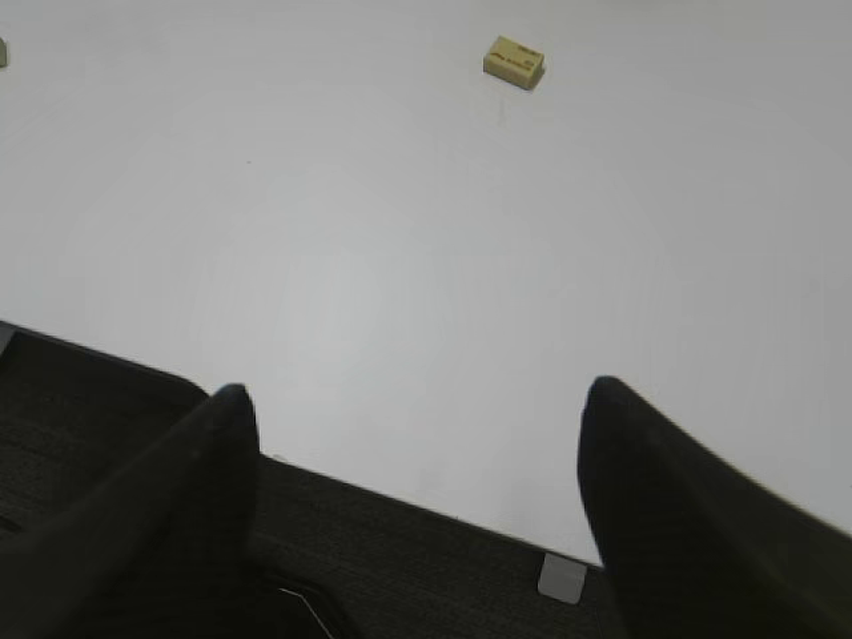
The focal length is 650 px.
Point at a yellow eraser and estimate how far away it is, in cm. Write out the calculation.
Pixel: (519, 65)
Edge pixels: (488, 51), (541, 75)
Size in the image = sqrt((541 - 488)^2 + (75 - 51)^2) = 58 px
Actual size ≈ 3.5 cm
Depth = focal length * actual size / size in the image = 650 * 3.5 / 58 = 39.2 cm
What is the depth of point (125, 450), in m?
0.98
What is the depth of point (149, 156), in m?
0.38
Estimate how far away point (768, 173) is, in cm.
37.4
